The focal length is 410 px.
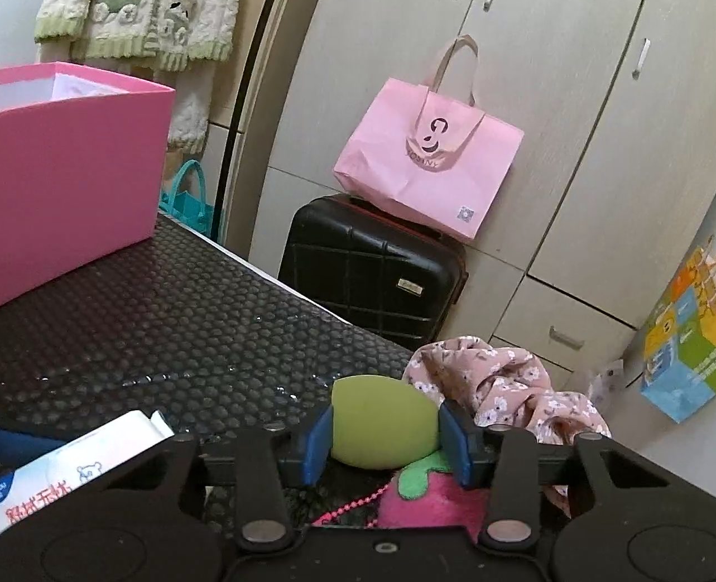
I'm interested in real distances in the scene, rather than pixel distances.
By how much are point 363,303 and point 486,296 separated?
34.5cm

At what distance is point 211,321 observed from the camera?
9.22 inches

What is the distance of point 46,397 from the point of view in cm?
14.9

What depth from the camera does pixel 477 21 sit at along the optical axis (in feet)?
2.46

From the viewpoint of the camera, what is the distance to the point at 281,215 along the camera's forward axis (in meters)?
1.09

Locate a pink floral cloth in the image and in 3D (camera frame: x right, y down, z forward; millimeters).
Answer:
(509, 389), at (55, 35, 141)

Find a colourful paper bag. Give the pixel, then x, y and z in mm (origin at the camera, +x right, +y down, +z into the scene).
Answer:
(698, 355), at (510, 89, 465)

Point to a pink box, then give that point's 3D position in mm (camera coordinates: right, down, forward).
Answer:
(51, 177), at (-171, -66, 179)

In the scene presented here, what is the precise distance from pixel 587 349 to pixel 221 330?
99.6 centimetres

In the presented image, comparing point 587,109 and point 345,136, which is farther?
point 345,136

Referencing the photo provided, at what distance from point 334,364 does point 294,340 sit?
0.03 m

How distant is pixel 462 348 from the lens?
16.3 cm

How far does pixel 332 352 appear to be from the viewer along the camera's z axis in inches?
9.53

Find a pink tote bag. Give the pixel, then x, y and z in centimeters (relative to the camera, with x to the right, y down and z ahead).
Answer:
[431,154], at (14.2, -27.2, 79.0)

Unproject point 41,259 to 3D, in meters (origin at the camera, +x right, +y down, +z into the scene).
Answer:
(-0.190, -0.022, 0.196)

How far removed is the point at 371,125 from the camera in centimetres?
81.9

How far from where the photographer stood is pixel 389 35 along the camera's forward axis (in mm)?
823

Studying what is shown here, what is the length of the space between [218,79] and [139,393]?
1.21 metres

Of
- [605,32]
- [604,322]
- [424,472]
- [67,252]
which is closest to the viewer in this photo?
[424,472]

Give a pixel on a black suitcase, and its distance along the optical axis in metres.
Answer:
(375, 277), 0.807 metres

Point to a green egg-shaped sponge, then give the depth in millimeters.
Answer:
(383, 414), 142 millimeters

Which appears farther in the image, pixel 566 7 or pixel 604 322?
pixel 604 322

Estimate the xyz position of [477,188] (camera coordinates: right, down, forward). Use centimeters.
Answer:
(22.8, -20.0, 76.8)
